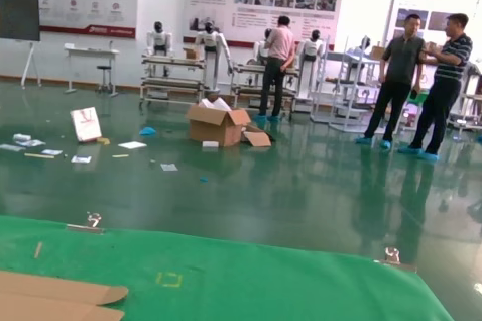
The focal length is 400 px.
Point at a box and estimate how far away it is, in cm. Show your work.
Location: (211, 124)
Edges: (190, 123), (241, 128)
Span in the image = √((241 − 190)² + (128 − 123)²) = 51 px
Actual span ≈ 58.6 cm
Depth = focal length × actual span ÷ span in the image = 400 × 58.6 ÷ 51 = 459.6 cm
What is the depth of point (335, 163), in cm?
393.9
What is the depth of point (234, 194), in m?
3.156
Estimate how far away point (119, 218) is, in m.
2.637
